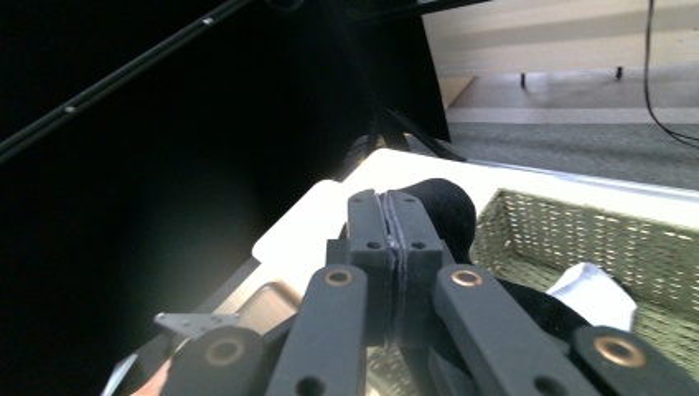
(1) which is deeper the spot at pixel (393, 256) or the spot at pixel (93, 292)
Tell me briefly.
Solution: The spot at pixel (93, 292) is farther.
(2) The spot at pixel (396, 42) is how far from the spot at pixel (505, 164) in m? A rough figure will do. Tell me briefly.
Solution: It comes to 0.7m.
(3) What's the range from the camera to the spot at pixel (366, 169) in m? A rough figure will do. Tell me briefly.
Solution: Roughly 0.8m.
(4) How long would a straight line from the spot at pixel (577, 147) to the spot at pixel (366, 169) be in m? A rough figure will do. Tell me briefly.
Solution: Close to 1.1m.
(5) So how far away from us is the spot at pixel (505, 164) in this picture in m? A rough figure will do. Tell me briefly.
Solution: The depth is 1.6m.
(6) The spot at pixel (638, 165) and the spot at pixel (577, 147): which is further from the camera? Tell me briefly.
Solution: The spot at pixel (577, 147) is the more distant one.
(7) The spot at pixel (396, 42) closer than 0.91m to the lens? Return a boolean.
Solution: false
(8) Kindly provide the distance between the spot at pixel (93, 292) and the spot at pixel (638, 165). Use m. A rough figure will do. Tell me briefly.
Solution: Around 2.0m.
